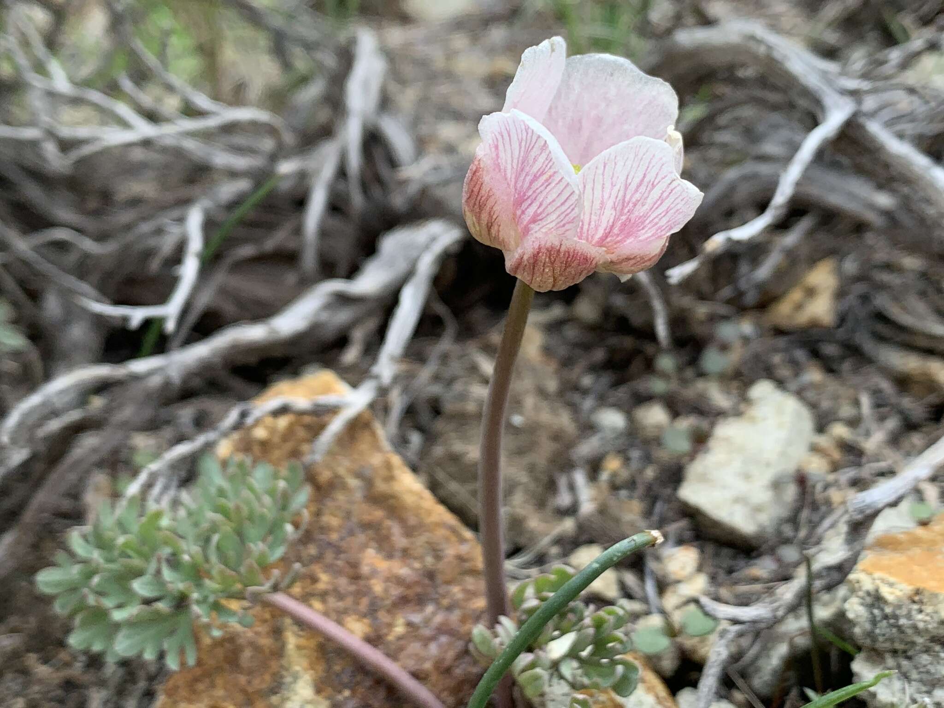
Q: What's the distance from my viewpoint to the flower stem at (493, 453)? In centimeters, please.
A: approx. 15.1 cm
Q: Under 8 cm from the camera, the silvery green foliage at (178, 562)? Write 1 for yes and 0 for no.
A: 0
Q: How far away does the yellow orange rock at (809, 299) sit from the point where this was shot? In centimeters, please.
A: approx. 23.7 cm
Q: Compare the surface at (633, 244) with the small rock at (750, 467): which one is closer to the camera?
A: the surface at (633, 244)
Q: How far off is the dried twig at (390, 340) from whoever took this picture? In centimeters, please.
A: approx. 20.9 cm
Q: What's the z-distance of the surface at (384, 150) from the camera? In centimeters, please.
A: approx. 27.5 cm
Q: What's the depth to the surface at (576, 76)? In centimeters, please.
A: approx. 14.9 cm
